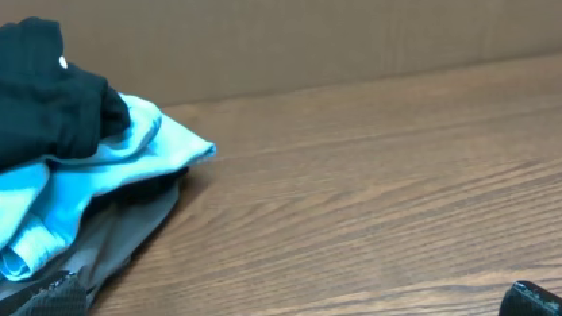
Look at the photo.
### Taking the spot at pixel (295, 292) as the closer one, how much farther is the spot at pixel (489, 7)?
roughly 272mm

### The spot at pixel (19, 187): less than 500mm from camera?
yes

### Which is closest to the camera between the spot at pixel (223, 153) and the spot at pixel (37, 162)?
the spot at pixel (37, 162)

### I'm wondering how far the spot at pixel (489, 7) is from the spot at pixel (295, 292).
roughly 494mm

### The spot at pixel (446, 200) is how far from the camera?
roughly 381mm

